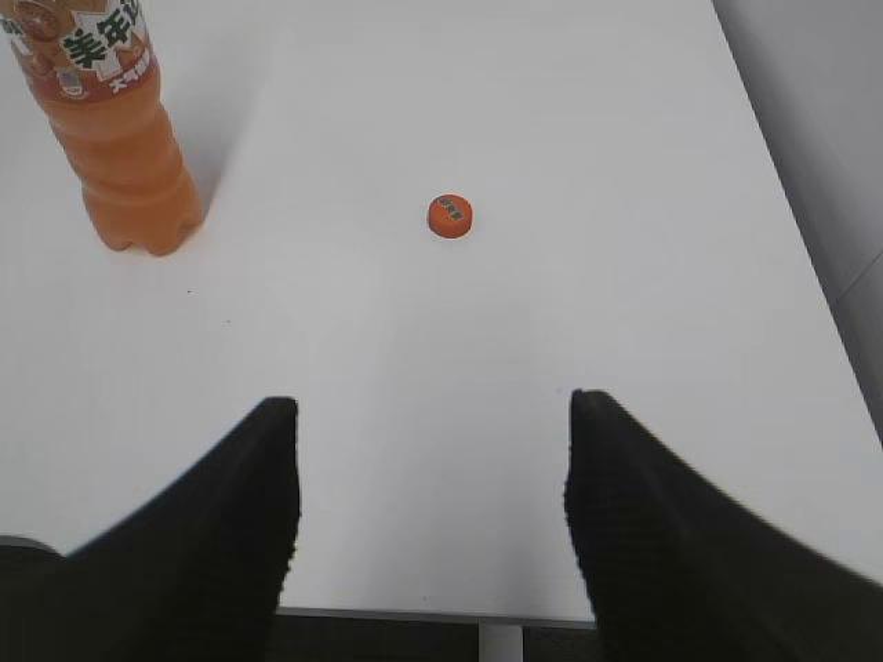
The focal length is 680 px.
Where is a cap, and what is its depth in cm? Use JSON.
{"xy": [451, 215], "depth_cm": 42.3}
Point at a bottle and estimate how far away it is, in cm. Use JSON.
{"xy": [117, 153], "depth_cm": 32.7}
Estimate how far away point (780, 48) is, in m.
0.56
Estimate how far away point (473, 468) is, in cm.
34.4
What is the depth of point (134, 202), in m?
0.36
